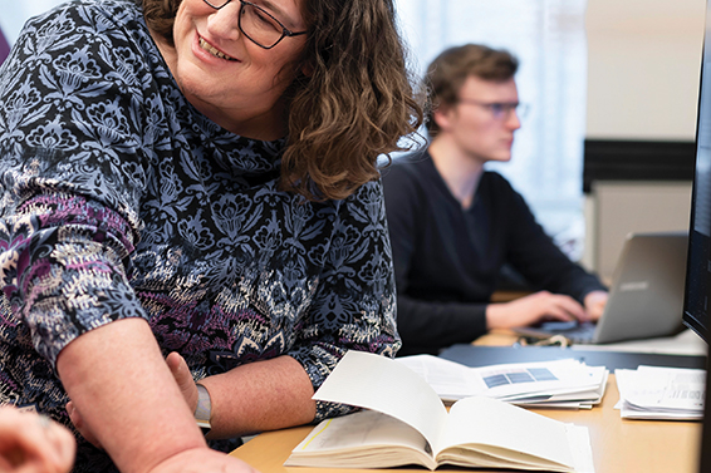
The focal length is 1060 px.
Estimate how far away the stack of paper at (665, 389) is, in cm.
140.2
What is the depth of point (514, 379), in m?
1.440
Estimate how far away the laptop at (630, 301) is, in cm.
206.2
